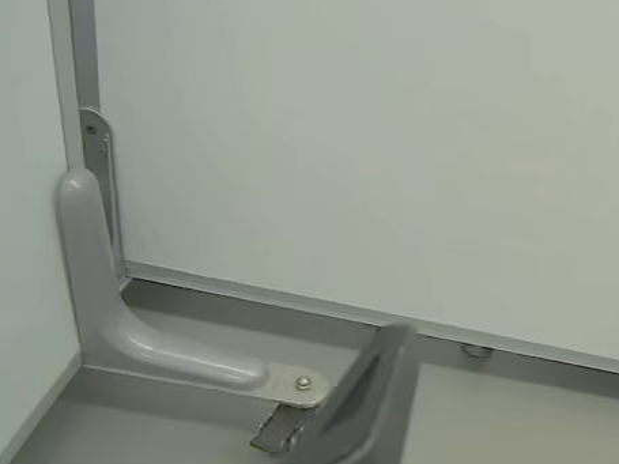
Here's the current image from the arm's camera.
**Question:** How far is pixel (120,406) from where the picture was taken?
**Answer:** 712 millimeters.

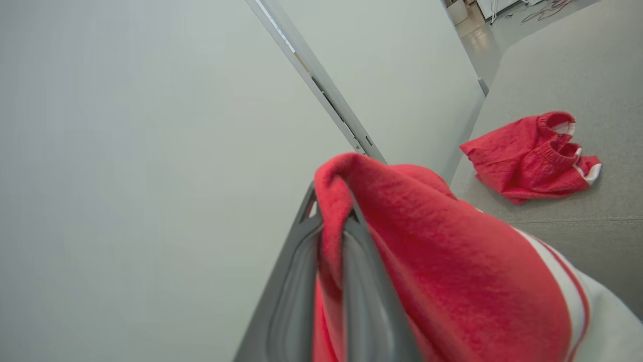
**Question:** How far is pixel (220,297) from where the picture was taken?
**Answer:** 468 millimeters.

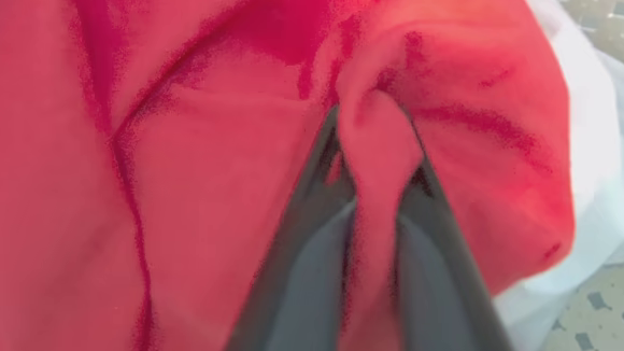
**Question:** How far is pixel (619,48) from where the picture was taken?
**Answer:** 142 millimeters.

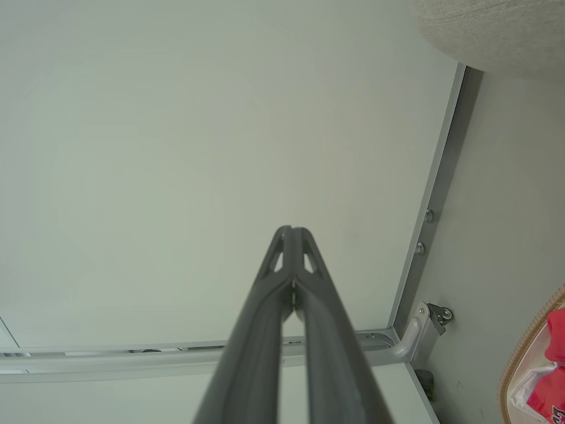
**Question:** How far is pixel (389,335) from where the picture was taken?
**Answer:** 921 millimeters.

